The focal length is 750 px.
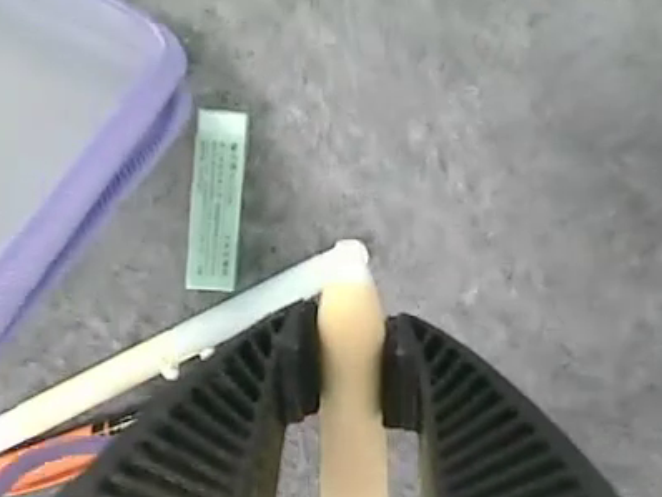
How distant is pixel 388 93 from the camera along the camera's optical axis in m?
0.265

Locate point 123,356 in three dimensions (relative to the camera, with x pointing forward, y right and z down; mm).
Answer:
(265, -69, 36)

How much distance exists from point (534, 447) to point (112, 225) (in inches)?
7.85

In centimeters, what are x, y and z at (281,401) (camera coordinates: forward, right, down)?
(11.7, -0.7, 2.3)

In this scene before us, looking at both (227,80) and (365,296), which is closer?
(365,296)

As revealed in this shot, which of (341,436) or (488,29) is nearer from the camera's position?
(341,436)

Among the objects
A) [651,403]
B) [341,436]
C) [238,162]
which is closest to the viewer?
[341,436]

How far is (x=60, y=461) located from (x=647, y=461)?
20.8 centimetres

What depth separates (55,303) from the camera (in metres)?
0.267

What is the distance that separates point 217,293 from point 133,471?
17.5 centimetres

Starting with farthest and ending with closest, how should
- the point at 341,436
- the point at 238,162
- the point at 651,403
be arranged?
the point at 651,403 → the point at 238,162 → the point at 341,436

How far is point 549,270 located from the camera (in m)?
0.270

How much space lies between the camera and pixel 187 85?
0.858ft

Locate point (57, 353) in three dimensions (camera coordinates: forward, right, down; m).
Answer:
(0.268, -0.092, 0.035)

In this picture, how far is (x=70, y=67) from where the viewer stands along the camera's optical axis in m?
0.261

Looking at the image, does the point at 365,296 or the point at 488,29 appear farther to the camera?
the point at 488,29

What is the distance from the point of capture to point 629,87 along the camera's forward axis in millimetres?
267

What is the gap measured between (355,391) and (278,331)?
0.017m

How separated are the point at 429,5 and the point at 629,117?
8.5 cm

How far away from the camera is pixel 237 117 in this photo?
0.829 feet

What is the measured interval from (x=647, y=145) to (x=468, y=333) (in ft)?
0.320

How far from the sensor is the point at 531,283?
10.63 inches

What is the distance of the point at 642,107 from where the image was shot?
0.879 feet
